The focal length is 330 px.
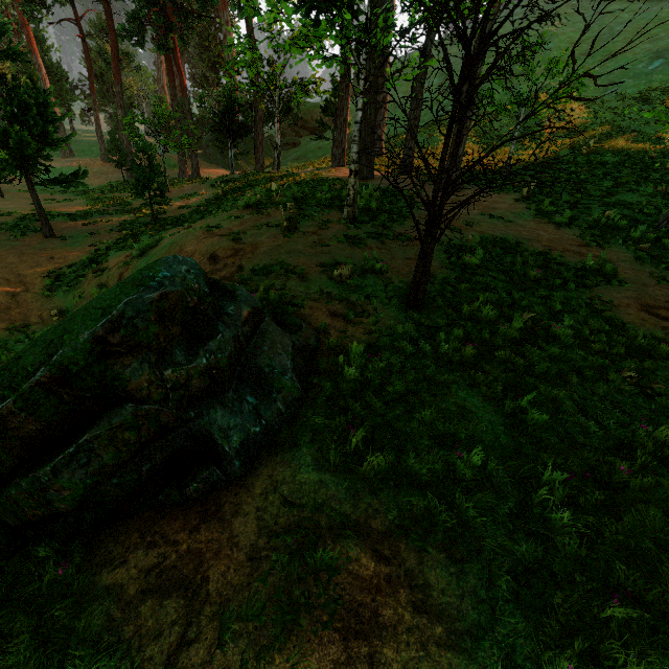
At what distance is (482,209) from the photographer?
485 inches

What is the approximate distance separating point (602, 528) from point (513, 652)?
56.9 inches

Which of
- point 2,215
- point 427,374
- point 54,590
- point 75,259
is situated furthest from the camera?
point 2,215

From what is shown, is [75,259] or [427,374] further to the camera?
[75,259]

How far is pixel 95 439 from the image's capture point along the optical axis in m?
3.03

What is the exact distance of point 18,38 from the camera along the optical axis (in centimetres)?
4294

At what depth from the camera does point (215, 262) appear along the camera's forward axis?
814 centimetres

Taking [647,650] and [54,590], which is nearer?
[647,650]

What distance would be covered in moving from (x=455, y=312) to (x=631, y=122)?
2889cm

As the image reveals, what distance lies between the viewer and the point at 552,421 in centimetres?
407

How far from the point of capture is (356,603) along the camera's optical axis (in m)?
2.59

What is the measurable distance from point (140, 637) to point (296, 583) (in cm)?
123

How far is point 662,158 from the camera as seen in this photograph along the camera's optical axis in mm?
16250

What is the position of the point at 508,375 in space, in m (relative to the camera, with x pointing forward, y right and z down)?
(4.61, 2.40, 0.57)

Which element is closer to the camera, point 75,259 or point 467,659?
point 467,659

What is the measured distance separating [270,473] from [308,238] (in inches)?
264

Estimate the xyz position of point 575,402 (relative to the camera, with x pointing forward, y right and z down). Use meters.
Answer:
(4.32, 3.11, 0.88)

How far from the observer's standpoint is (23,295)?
12.9 m

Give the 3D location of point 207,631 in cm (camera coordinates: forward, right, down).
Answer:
(252, -96, 224)

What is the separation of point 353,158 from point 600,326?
24.1ft

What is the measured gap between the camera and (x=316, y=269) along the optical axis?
24.1 feet

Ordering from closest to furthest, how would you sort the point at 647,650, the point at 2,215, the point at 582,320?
the point at 647,650 < the point at 582,320 < the point at 2,215

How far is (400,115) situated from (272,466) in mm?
43636
